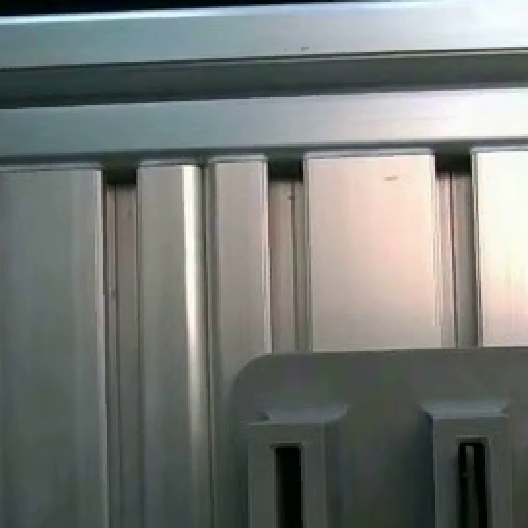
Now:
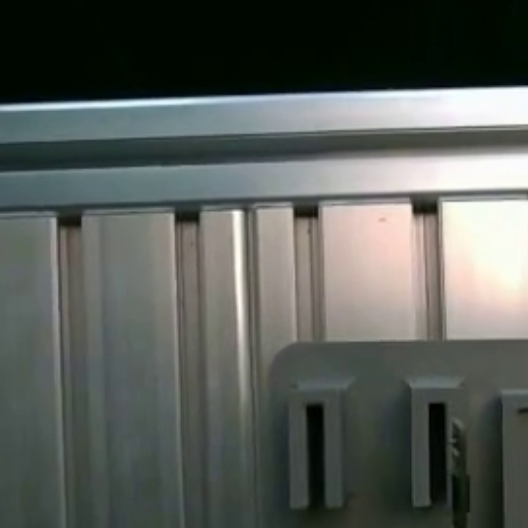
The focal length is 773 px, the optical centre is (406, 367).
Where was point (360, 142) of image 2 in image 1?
[361, 71]
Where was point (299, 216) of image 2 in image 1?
[277, 175]
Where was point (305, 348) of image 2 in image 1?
[281, 362]
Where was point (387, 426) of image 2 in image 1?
[399, 471]
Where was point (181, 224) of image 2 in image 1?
[114, 188]
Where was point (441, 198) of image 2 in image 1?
[475, 149]
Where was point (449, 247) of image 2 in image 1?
[486, 218]
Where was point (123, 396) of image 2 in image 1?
[27, 428]
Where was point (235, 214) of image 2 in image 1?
[187, 172]
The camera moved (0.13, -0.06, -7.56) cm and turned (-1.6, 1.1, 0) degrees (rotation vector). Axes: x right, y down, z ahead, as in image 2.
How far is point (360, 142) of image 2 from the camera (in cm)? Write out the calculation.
Same point in image 1: (361, 71)
Lens distortion: small
Corrected for the turn = (361, 71) rotated by (1.6, -1.1, 0) degrees = (346, 46)
Parallax in y = 46 - 142 = -96 px
Pixels from centre = 46 - 367 = -321 px
Depth = (focal length * move down - pixels from centre * move ahead) / parallax = (773 * (-0.06) - (-321) * (-7.56)) / (-96) = (-46.38 - 2426.76) / (-96) = -2473.14 / (-96) = 25.8 cm
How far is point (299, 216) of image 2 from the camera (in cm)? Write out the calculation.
Same point in image 1: (277, 175)
Lens distortion: small
Corrected for the turn = (277, 175) rotated by (1.6, -1.1, 0) degrees = (261, 151)
Parallax in y = 151 - 216 = -65 px
Pixels from centre = 151 - 367 = -216 px
Depth = (focal length * move down - pixels from centre * move ahead) / parallax = (773 * (-0.06) - (-216) * (-7.56)) / (-65) = (-46.38 - 1632.96) / (-65) = -1679.34 / (-65) = 25.8 cm
